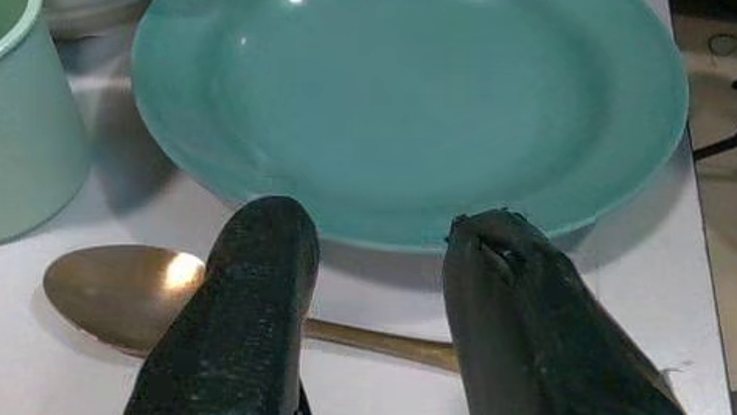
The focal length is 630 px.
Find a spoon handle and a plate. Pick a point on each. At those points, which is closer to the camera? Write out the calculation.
Spoon handle: pixel (420, 350), depth: about 21.4 cm
Plate: pixel (400, 70), depth: about 30.2 cm
Depths: 21.4 < 30.2
Answer: spoon handle
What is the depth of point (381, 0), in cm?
33.6
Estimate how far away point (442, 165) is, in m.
0.261
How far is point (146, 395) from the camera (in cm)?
6.2
